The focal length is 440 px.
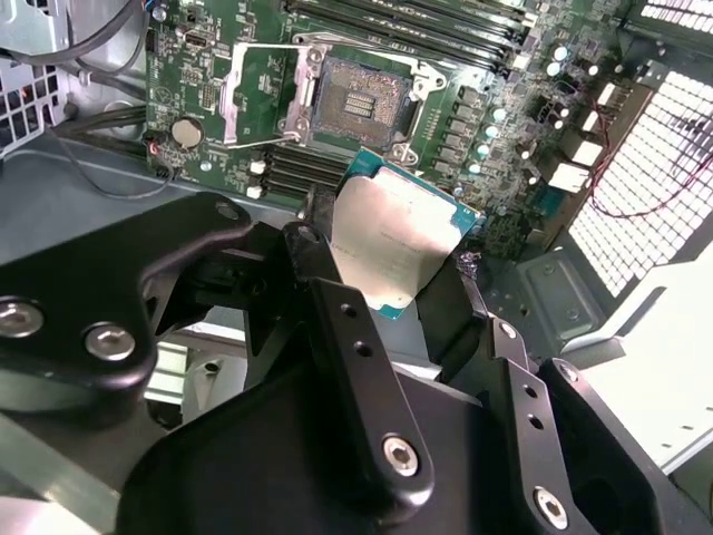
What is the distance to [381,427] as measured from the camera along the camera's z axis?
6.4cm

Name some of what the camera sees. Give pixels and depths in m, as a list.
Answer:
- cpu [390,236]: 0.142 m

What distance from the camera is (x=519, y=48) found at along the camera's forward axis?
0.27 meters

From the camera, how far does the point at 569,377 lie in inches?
4.30

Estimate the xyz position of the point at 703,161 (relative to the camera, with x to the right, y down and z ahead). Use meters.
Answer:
(0.170, -0.051, 0.212)

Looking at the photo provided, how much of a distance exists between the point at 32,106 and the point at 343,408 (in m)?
0.33

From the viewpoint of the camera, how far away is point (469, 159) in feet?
1.05

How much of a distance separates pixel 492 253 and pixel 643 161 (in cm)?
13.7

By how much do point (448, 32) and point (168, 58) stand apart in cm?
18.1

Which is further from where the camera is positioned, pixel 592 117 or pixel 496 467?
pixel 592 117

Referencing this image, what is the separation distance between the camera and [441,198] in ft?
0.46

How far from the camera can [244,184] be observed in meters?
0.34

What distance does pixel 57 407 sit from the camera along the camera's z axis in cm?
5.6

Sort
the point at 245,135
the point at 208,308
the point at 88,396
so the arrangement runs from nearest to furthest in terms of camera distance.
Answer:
1. the point at 88,396
2. the point at 208,308
3. the point at 245,135

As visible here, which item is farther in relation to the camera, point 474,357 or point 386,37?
point 386,37

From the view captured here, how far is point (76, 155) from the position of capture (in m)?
0.32

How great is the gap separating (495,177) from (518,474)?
0.29 m

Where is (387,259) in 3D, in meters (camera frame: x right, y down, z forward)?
(0.011, -0.002, 0.148)
